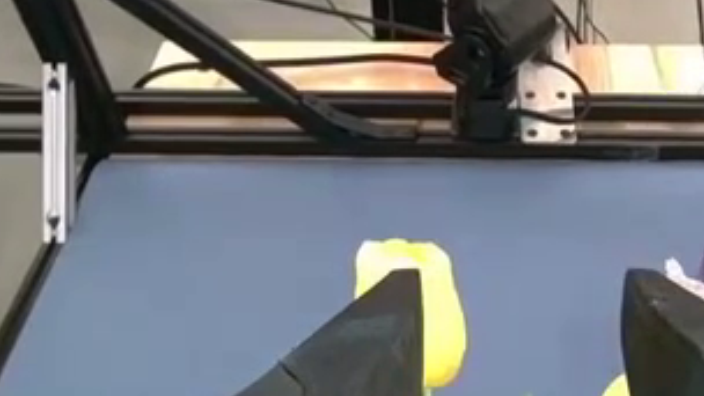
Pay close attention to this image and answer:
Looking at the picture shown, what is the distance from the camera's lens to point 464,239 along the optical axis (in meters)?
0.635

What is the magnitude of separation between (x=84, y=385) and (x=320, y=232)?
0.214 meters

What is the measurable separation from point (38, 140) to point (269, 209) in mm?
246

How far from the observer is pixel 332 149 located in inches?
28.09

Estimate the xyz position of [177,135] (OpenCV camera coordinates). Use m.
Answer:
(-0.163, -0.060, 0.739)

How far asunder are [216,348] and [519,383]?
23.0 cm

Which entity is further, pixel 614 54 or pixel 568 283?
pixel 614 54

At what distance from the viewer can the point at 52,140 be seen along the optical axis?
683 mm

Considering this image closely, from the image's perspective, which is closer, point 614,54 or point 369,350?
point 369,350

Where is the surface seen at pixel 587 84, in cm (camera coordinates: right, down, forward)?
(24.2, -11.7, 74.4)

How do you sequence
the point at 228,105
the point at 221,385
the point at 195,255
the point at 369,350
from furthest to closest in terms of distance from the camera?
the point at 228,105 → the point at 195,255 → the point at 221,385 → the point at 369,350

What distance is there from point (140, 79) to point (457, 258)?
0.396m

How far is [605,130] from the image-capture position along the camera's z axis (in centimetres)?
69.1

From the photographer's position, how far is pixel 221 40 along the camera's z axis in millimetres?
652

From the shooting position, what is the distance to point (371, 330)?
84 millimetres

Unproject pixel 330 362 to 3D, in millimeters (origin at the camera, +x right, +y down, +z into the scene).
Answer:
(-2, 16, 76)

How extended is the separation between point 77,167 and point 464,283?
14.92 inches

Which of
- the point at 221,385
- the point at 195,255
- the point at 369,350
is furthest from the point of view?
the point at 195,255

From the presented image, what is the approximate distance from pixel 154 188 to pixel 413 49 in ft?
0.999

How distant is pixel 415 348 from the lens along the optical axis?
91 mm

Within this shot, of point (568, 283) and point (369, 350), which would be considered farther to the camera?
point (568, 283)

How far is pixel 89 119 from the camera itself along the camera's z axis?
717 millimetres

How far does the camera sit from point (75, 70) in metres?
0.680
